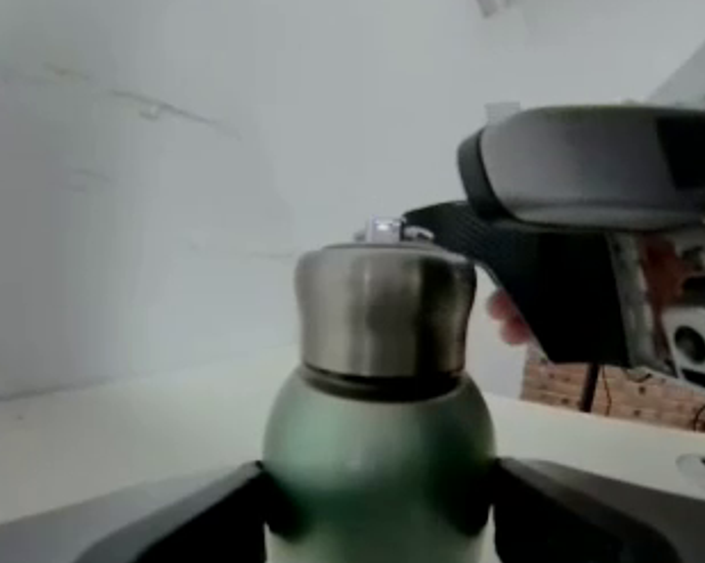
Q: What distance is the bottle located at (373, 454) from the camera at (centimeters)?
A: It's 8.1 centimeters away.
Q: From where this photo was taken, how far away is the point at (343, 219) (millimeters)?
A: It's 606 millimeters away.
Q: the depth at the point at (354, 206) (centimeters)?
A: It's roughly 63.1 centimeters from the lens.
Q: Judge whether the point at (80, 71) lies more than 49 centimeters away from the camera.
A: No
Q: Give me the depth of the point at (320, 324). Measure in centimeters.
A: Its depth is about 9.2 centimeters.
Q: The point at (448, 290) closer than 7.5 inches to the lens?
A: Yes
